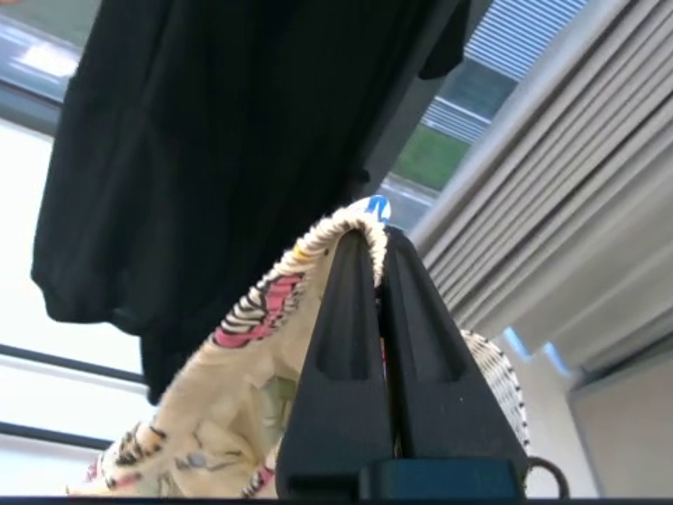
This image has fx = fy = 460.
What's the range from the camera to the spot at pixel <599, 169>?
1.020 metres.
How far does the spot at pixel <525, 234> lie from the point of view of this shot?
1.161 metres.
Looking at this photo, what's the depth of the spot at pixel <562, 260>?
1.191 metres.
